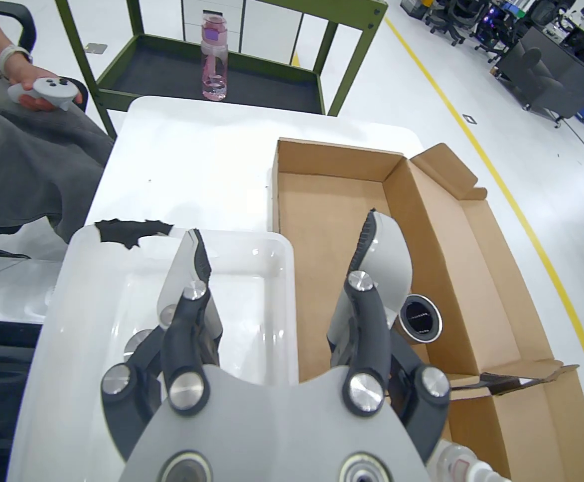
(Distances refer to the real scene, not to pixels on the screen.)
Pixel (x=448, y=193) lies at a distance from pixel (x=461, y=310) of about 10.6 inches.
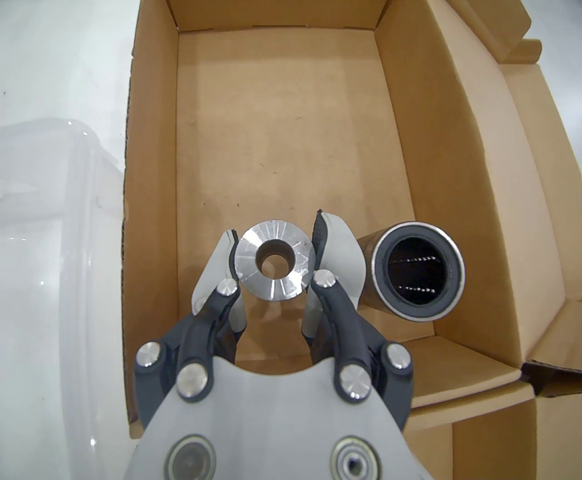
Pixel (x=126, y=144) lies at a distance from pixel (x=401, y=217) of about 8.0 inches.
